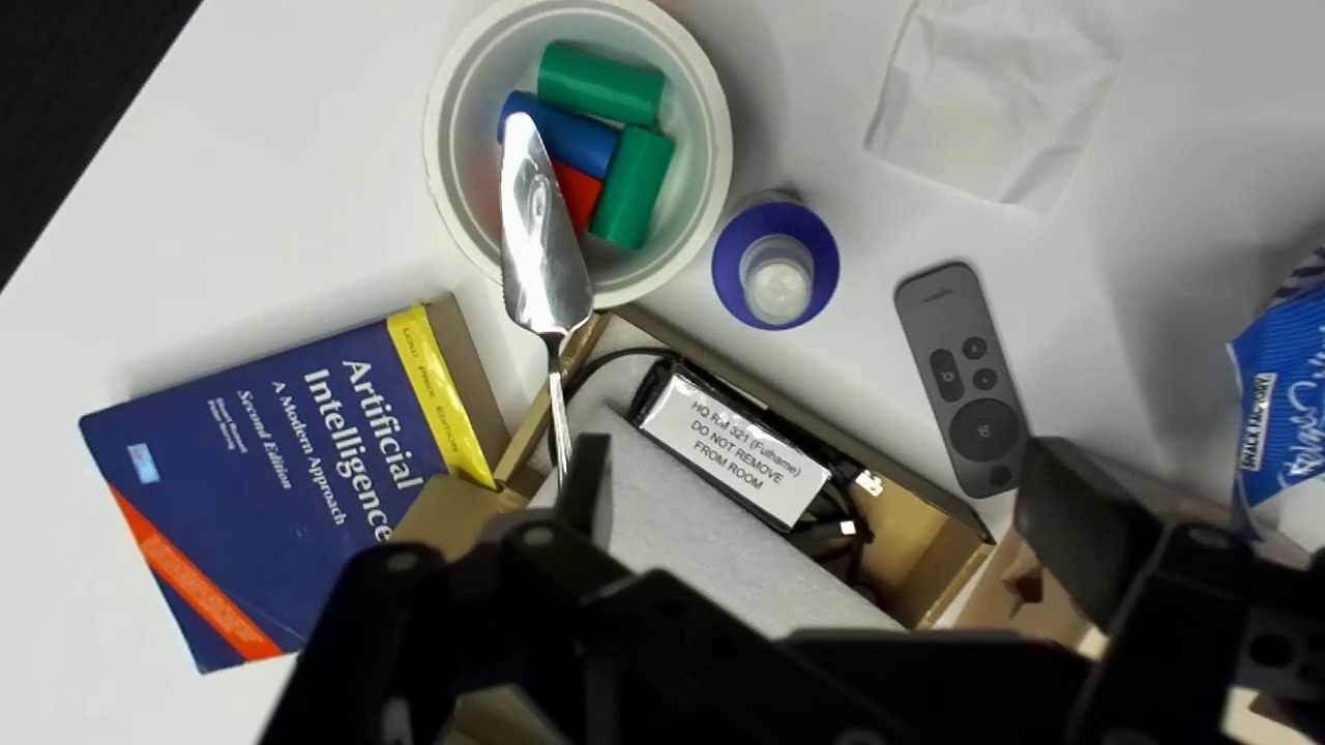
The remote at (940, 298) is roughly 1.8 in across.
